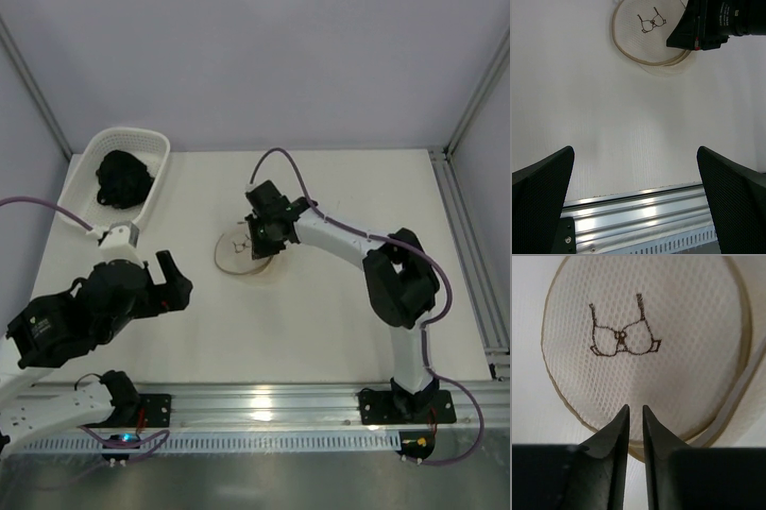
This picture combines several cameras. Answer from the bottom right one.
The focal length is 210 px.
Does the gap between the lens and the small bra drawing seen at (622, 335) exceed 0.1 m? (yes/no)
Yes

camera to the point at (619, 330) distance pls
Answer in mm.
Approx. 160 mm

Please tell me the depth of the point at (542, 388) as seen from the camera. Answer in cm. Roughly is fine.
Approx. 23 cm

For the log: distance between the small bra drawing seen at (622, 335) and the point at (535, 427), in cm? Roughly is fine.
Approx. 18 cm

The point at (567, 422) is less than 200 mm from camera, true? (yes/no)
No

